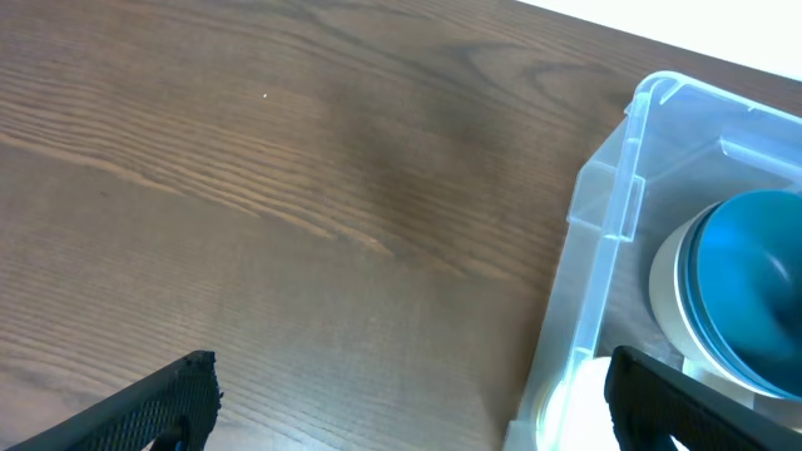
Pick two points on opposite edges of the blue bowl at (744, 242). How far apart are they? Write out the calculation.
True span ≈ 14.5 cm
Edge pixels: (743, 194), (743, 378)
Span in pixels = 378 - 194 = 184 px
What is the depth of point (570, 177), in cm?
43.9
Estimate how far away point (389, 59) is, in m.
0.461
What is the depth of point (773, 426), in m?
0.059
